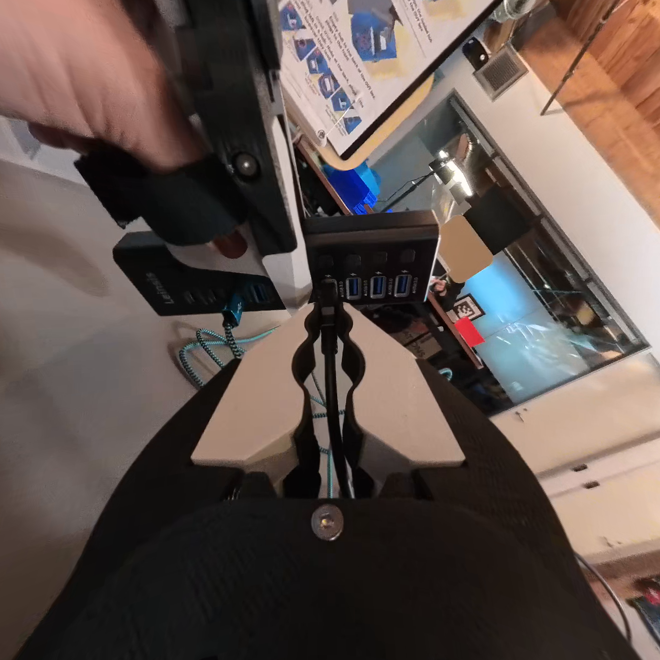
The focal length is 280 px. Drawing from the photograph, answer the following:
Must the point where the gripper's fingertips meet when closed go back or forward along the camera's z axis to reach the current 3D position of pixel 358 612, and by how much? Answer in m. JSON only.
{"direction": "back", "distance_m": 0.113}

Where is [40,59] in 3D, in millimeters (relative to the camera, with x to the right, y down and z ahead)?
(-60, -56, 57)

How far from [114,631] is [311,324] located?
0.094 metres

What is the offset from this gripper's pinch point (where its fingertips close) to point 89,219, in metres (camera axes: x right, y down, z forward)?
(-0.176, -0.068, 0.050)

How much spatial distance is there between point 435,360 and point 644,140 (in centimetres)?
326.3

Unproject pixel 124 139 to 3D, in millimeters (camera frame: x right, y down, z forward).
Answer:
(-54, -50, 72)

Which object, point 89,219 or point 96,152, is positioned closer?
point 96,152

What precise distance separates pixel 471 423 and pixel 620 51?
4.463m

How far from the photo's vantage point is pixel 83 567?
48 mm

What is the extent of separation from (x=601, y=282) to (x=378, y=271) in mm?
4275

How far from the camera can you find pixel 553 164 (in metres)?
3.103

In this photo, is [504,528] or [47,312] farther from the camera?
[47,312]

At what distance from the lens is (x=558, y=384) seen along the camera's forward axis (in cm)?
344.3

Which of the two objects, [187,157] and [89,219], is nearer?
[187,157]

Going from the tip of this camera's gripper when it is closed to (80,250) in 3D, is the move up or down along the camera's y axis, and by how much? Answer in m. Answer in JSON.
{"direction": "up", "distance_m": 0.039}

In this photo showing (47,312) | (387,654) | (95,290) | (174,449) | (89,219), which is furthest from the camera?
(89,219)

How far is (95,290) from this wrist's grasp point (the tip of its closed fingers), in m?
0.152

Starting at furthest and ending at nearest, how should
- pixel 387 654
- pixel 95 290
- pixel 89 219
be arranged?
pixel 89 219, pixel 95 290, pixel 387 654

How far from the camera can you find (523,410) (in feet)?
11.794

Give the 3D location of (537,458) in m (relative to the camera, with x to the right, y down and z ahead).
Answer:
(2.718, 1.679, 3.622)

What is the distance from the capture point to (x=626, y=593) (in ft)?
7.520

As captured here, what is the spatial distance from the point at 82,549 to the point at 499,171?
443.5cm

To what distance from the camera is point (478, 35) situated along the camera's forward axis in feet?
10.291

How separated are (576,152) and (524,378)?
262.8 centimetres

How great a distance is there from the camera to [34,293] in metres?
0.148

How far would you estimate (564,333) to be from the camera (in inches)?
132.59

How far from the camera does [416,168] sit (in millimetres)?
3642
